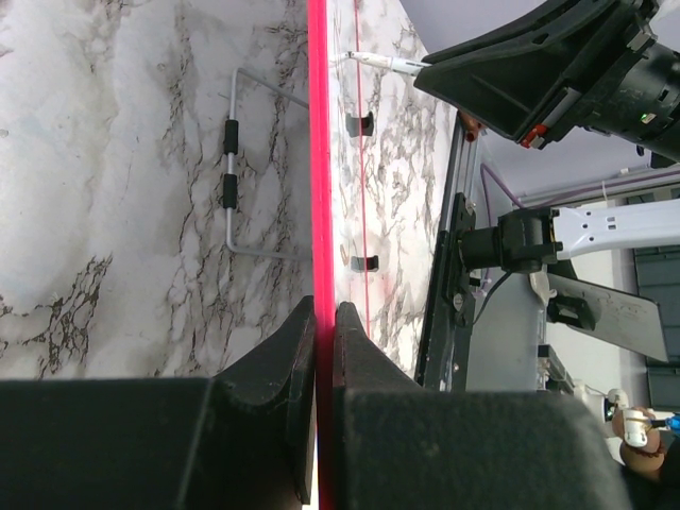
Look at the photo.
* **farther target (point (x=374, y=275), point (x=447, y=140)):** Point (x=447, y=140).
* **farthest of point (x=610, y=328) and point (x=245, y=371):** Point (x=610, y=328).
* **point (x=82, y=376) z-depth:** 23 cm.
